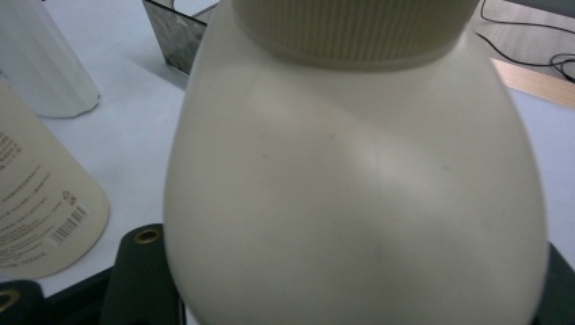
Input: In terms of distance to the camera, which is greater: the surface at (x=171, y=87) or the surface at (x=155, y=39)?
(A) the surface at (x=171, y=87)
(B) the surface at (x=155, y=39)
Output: B
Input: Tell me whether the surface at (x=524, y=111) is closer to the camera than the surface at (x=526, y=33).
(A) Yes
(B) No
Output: A
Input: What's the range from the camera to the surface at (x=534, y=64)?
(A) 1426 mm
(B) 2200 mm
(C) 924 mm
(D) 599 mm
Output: A
